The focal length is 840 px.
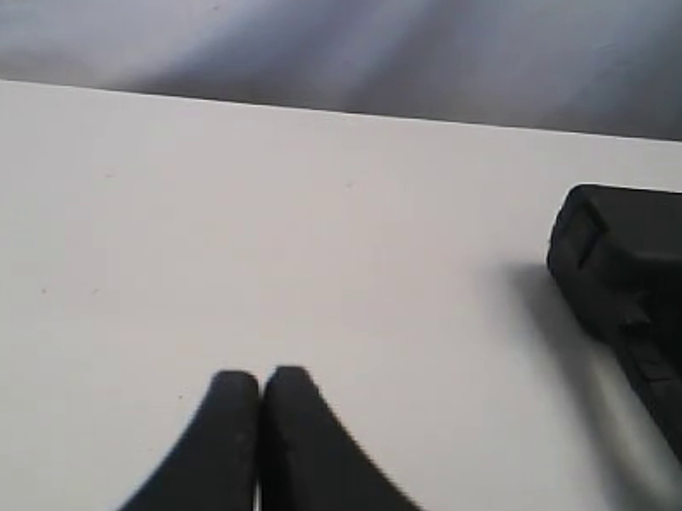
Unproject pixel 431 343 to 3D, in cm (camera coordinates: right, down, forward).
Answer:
(4.6, 4.5, 44.5)

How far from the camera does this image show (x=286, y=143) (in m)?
0.626

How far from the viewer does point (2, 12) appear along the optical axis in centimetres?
79.8

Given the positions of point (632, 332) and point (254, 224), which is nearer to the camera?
point (632, 332)

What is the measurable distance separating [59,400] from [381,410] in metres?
0.147

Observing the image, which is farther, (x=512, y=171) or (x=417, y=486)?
(x=512, y=171)

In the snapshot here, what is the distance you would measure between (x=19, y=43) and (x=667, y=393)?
2.251 ft

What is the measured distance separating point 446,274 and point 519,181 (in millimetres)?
150

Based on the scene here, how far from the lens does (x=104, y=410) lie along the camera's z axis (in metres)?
0.370

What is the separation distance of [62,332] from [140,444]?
8.6 cm

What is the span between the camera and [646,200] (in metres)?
0.497

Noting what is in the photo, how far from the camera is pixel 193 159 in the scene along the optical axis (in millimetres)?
586

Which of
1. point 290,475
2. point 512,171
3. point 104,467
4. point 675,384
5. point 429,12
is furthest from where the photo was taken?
point 429,12

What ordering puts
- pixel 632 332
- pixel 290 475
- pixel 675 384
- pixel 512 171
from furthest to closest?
pixel 512 171
pixel 632 332
pixel 675 384
pixel 290 475

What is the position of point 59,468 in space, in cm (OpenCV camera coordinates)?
(-11.5, 8.7, 33.9)

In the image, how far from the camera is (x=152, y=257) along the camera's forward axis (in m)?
0.476

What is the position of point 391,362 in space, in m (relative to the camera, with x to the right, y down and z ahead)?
(0.025, 0.053, 0.427)

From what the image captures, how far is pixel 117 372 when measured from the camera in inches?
15.42

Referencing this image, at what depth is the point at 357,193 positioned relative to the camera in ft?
1.886

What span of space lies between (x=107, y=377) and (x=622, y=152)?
465 mm

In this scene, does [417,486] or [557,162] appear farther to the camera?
[557,162]

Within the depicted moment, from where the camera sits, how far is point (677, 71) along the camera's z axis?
90.9 centimetres

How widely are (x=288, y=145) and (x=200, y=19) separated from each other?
0.260 meters
